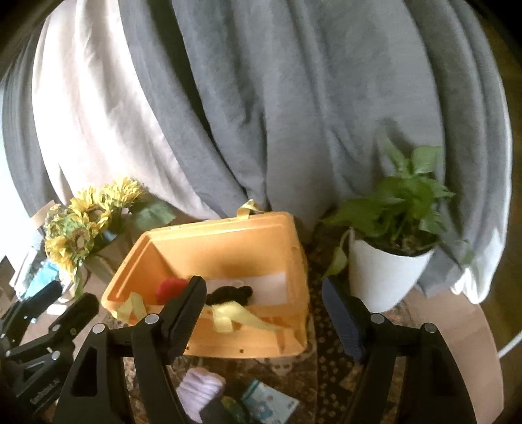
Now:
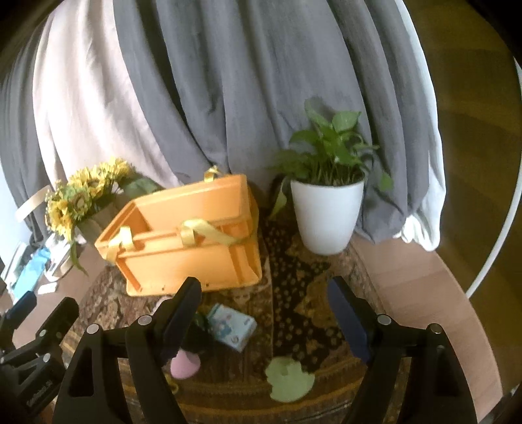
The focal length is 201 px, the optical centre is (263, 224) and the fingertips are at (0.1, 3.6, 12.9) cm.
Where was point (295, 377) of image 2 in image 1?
out of view
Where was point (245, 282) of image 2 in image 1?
[288, 352]
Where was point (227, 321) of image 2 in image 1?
[267, 403]
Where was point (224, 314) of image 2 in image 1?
[264, 394]
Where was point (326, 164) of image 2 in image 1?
[398, 217]
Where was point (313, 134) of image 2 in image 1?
[396, 183]
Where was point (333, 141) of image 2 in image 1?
[425, 200]
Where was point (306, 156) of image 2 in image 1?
[381, 209]
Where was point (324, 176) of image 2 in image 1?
[391, 229]
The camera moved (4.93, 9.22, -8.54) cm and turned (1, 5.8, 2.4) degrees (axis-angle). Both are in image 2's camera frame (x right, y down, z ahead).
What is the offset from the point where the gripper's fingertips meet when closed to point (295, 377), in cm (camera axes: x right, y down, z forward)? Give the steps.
Same point in image 1: out of view, so can't triangulate
Depth by eye ≈ 17.8 cm
Right of the camera ≈ 3.6 cm
Down from the camera ≈ 17.3 cm
Offset = (right, down, depth) - fingertips = (3.6, 17.3, 17.8) - (0.1, 3.6, 12.9) = (3.5, 13.7, 4.9) cm
Between the fingers? no
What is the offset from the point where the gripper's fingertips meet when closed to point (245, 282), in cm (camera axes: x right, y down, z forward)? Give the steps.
Same point in image 1: (288, 352)
Lens distortion: too large to triangulate
Depth by eye ≈ 34.1 cm
Right of the camera ≈ -3.2 cm
Down from the camera ≈ 10.1 cm
Offset = (right, down, depth) - fingertips = (-3.2, 10.1, 34.1) - (0.1, 3.6, 12.9) = (-3.3, 6.5, 21.2) cm
Between the fingers? no
